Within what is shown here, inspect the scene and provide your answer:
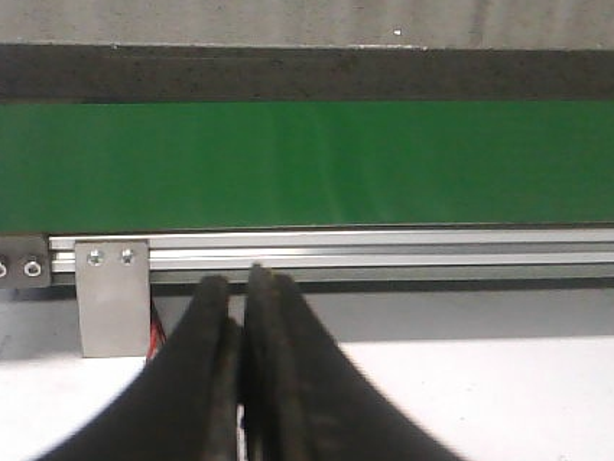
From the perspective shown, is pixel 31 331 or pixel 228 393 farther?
pixel 31 331

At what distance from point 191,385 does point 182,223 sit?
25.5 centimetres

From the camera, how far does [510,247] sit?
359mm

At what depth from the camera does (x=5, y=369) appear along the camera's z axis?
0.340 meters

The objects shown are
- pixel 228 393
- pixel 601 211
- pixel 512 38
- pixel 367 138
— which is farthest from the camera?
pixel 512 38

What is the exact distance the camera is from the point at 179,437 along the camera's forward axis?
7.1 cm

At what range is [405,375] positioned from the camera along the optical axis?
366 mm

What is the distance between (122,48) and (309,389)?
433 millimetres

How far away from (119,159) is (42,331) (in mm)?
98

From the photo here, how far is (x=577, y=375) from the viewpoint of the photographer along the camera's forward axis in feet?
1.230

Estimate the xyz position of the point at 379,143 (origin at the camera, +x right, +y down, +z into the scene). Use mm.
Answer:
(42, -51, 418)

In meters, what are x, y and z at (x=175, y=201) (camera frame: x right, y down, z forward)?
(-0.065, -0.014, 0.349)

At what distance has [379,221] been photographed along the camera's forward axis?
34.8cm

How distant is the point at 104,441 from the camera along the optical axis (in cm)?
7.0

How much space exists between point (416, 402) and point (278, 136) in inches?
6.55

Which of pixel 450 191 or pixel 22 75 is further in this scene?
pixel 22 75

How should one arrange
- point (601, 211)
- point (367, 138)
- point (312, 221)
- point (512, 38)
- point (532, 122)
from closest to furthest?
point (312, 221), point (601, 211), point (367, 138), point (532, 122), point (512, 38)

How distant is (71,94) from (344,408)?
0.452 meters

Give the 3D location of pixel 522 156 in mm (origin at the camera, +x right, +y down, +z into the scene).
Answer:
(123, -43, 416)

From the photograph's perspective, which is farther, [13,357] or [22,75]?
[22,75]

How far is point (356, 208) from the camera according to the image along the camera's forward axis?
1.163 ft

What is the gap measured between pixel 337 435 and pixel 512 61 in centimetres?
48.8

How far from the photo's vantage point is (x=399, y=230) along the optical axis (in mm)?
346
